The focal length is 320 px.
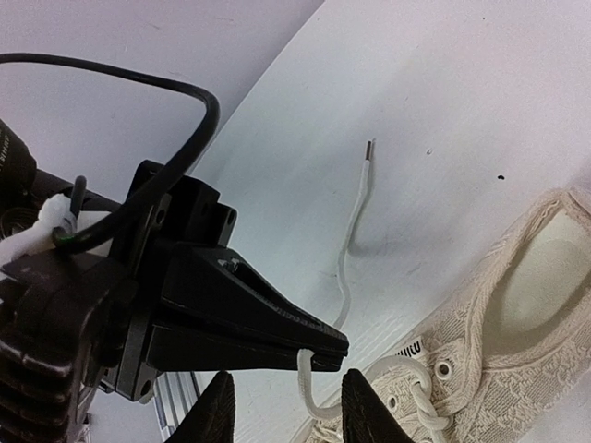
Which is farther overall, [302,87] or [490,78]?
[302,87]

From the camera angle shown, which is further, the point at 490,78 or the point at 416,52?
the point at 416,52

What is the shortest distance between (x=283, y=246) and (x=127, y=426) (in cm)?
41.3

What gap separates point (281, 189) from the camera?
329 millimetres

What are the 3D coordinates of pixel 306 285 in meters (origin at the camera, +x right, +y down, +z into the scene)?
(0.015, 0.053, 0.261)

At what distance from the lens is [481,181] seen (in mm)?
182

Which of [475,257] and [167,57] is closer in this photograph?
[475,257]

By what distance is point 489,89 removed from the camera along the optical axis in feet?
0.632

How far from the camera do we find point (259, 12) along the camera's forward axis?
1.386 feet

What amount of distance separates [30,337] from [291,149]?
32.2 cm

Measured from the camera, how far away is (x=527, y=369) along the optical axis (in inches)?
3.24

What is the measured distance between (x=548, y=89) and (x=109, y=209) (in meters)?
0.277

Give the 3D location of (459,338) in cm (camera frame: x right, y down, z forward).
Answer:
(6.5, 4.4, 10.4)

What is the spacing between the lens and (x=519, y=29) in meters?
0.181

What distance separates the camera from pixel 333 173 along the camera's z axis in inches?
11.12

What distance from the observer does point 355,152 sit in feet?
0.890

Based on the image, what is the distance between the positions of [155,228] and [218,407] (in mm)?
73

